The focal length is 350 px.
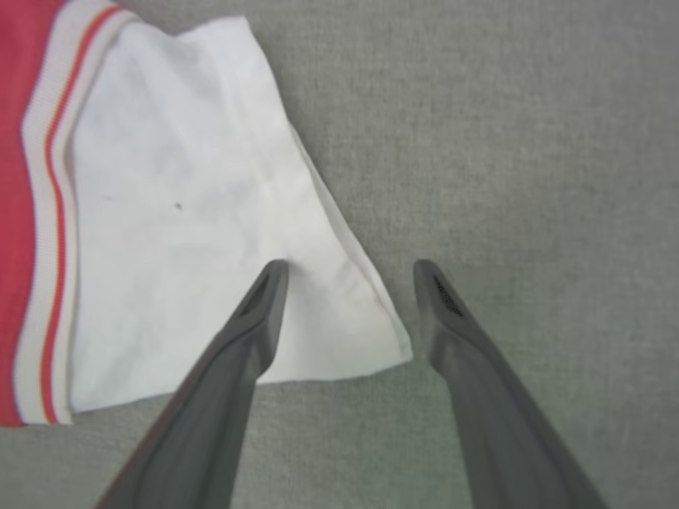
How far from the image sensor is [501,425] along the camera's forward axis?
62mm

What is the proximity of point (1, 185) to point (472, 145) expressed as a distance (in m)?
0.178

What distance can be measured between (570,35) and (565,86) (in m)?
0.019

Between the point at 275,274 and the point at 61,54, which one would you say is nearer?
the point at 275,274

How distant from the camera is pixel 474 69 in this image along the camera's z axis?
0.401 ft

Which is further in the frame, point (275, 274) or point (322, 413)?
point (322, 413)

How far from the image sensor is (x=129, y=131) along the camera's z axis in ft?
0.401

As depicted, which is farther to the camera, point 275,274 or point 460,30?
point 460,30

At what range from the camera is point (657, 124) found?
119 mm

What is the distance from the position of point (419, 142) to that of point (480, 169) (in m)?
0.024

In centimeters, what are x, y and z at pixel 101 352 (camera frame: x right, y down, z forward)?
(-8.9, 3.7, 12.9)

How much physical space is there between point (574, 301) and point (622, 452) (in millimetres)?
55

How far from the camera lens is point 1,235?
12.7cm

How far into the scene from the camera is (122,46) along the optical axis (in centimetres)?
12.4

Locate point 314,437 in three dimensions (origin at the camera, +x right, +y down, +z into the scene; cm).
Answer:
(-0.9, 6.7, 12.6)

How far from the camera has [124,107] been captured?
123 millimetres

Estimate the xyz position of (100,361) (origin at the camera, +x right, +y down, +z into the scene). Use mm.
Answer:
(-90, 40, 129)

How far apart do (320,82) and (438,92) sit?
43 millimetres

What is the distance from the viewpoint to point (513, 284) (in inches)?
4.84

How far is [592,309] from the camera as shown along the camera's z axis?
0.118 meters

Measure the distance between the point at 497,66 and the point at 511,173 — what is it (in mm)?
39
